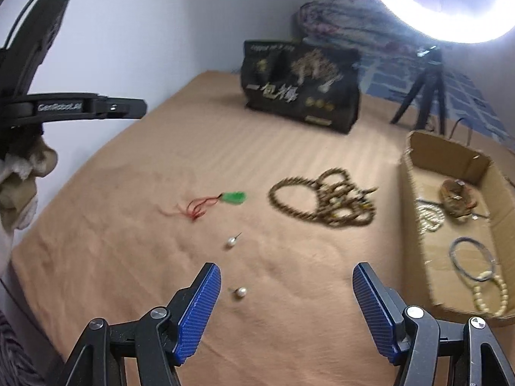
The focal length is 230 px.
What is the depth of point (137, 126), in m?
0.447
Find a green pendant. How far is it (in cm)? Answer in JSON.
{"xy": [235, 198], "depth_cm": 29.7}
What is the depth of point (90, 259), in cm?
23.3
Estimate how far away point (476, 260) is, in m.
0.216
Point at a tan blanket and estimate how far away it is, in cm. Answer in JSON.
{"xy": [288, 366], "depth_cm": 16.9}
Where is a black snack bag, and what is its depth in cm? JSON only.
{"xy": [301, 81], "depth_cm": 37.8}
